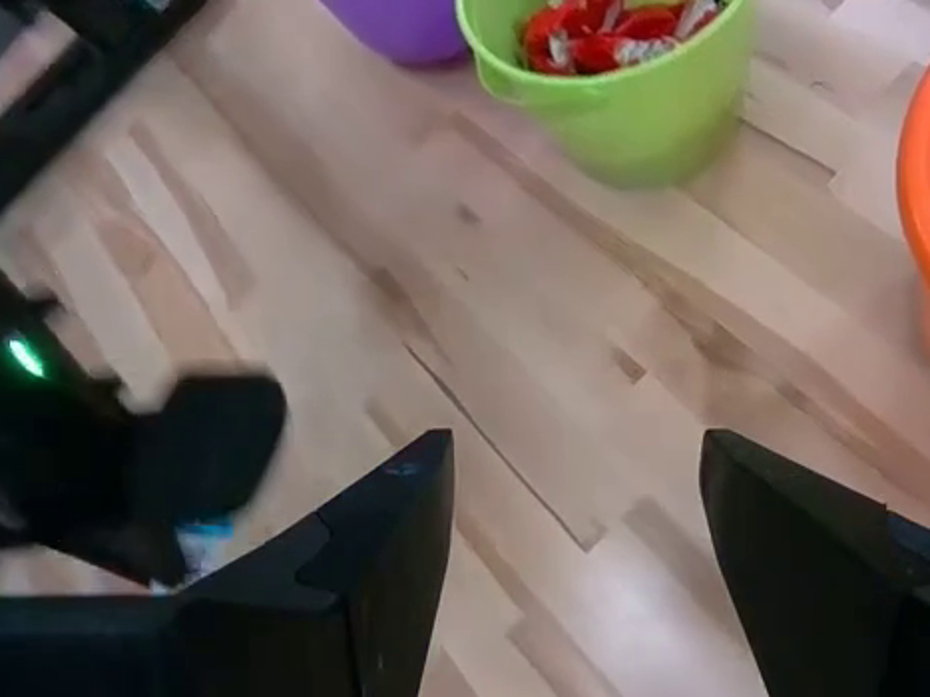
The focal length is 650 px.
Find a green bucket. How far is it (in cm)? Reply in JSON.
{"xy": [640, 120], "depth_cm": 29.4}
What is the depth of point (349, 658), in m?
0.057
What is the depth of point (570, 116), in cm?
29.4
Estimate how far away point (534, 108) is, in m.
0.300
